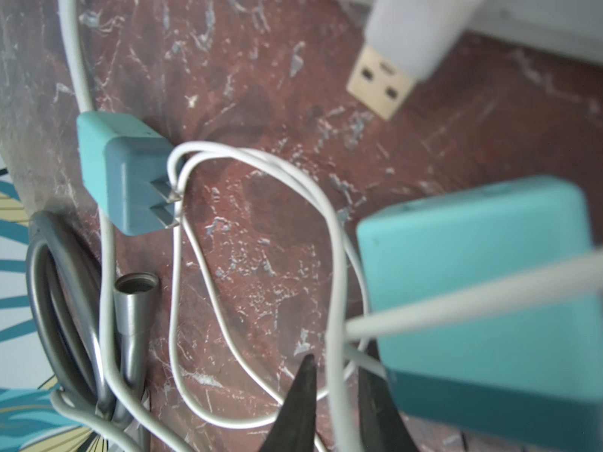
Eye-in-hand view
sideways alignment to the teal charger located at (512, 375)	3.1 centimetres right
